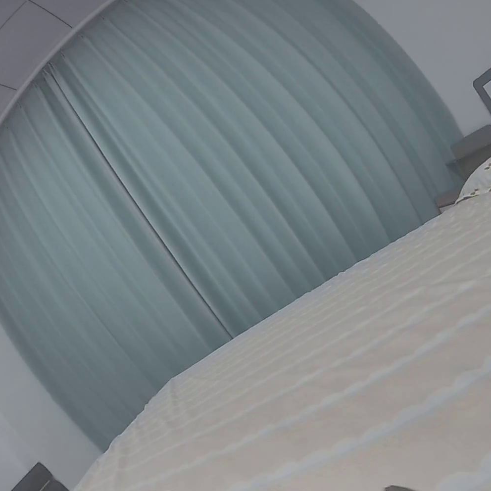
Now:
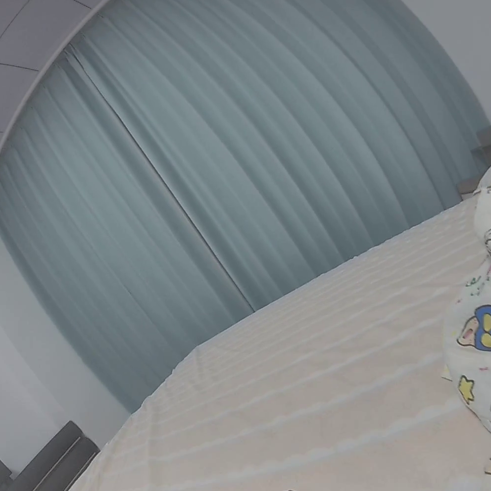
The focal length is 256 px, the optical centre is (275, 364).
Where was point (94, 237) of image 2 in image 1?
[64, 263]
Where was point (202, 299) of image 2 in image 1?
[177, 328]
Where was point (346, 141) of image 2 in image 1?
[324, 159]
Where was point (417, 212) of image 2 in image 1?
[398, 227]
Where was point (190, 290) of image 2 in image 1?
[164, 318]
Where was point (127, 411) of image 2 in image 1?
[98, 450]
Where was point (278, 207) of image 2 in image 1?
[256, 227]
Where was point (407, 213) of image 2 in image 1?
[387, 229]
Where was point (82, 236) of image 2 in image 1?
[51, 262]
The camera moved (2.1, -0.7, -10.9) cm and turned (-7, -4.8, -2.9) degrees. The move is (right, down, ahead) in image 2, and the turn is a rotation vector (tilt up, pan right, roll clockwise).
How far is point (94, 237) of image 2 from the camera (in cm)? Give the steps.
In image 1: (64, 263)
Lens distortion: too large to triangulate
Depth by eye ≈ 141.8 cm
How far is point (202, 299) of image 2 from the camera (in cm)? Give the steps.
In image 1: (177, 328)
Lens distortion: small
With the camera's turn undone = (177, 328) rotated by (7, 4.8, 2.9) degrees = (201, 292)
Parallax in y = 292 - 299 = -7 px, too small to triangulate
Depth by eye ≈ 154.3 cm
